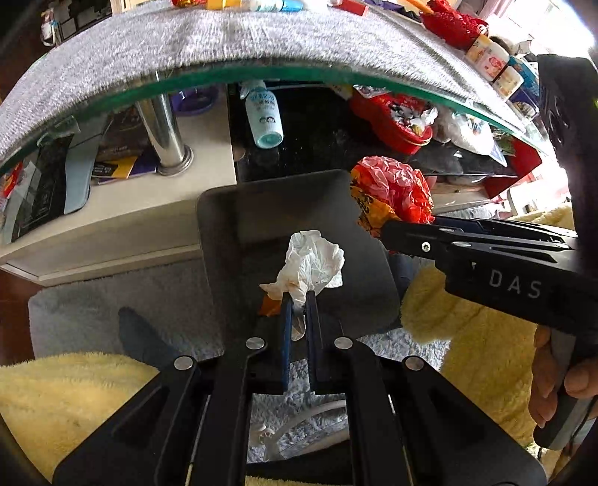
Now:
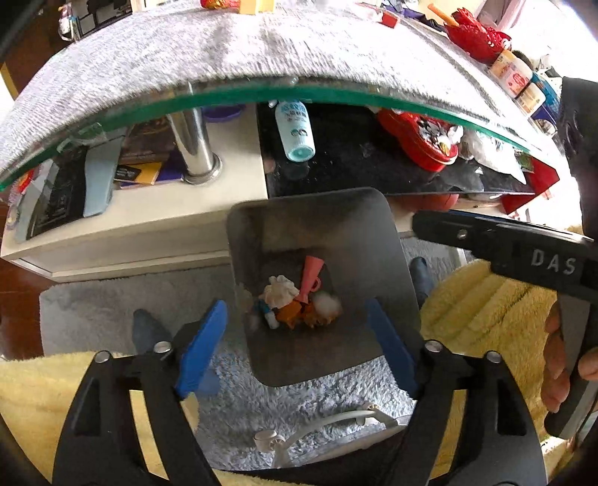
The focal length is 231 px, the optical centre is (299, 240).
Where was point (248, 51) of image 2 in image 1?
[207, 41]
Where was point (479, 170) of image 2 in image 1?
[458, 154]
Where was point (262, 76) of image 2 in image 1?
[216, 61]
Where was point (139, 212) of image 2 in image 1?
[115, 206]
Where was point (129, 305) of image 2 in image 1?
[114, 303]
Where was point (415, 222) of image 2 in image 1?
moved
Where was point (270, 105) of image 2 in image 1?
[241, 97]
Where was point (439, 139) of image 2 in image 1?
[412, 122]
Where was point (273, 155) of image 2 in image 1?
[244, 144]
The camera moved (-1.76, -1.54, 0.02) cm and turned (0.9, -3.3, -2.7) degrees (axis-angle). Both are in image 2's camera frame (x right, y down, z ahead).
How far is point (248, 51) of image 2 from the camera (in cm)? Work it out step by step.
Match in image 1: (207, 41)
Lens distortion: too large to triangulate
Depth by eye ≈ 11.0 cm
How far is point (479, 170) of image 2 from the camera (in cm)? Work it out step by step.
Match in image 1: (458, 154)
Lens distortion: too large to triangulate
Depth by eye ≈ 40.7 cm
